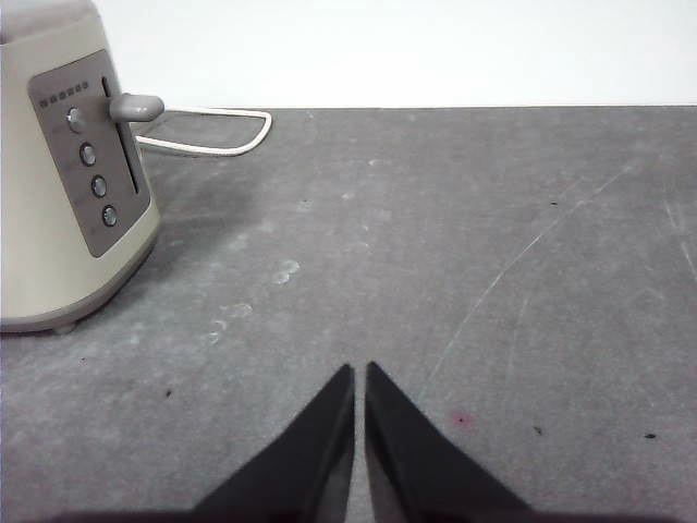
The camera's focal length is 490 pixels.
Prompt: How far does pixel 366,271 lie from the point of view of this shot in cm? Roughly is fine.
Response: 37 cm

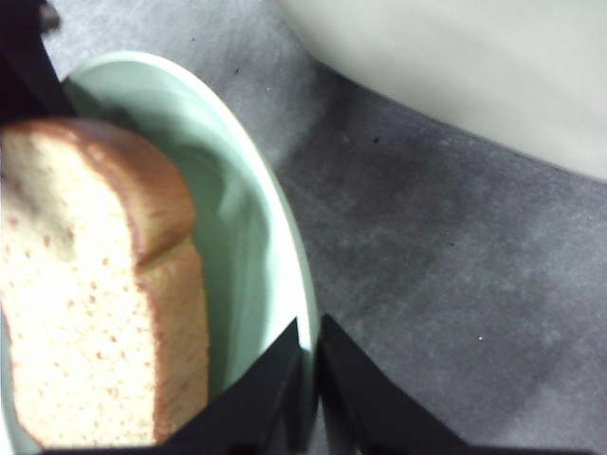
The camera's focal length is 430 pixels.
Prompt: How far does pixel 284,380 lie from the point of view of this shot in cm? Roughly is fine.
Response: 8 cm

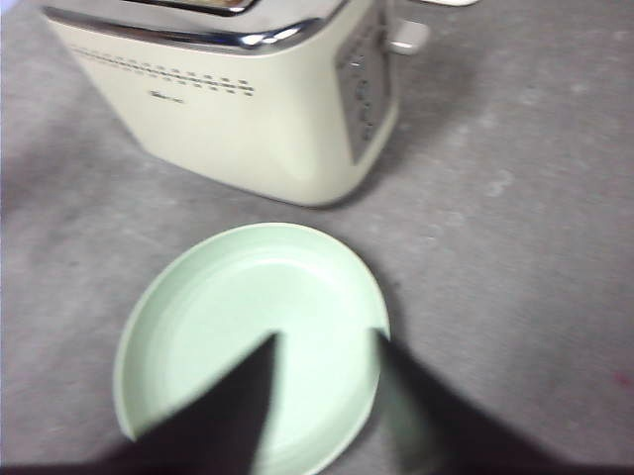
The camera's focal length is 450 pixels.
Prompt: How far does pixel 85,417 lie from the point of view of this shot in cm? Roughly is fine.
Response: 34 cm

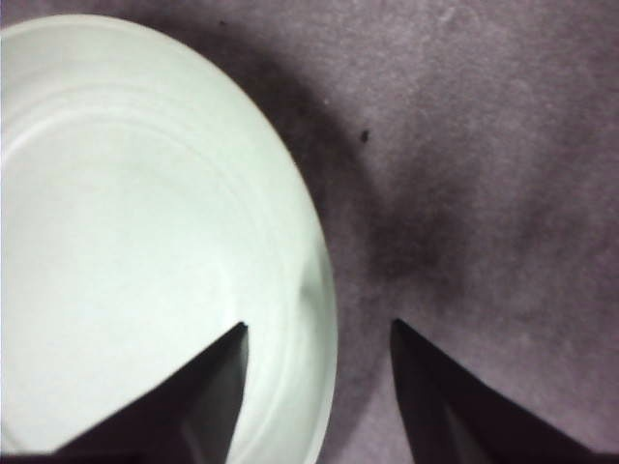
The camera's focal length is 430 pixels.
Prompt: How far does pixel 462,371 lie from the point of view of this shot in cm? Roughly is fine.
Response: 9 cm

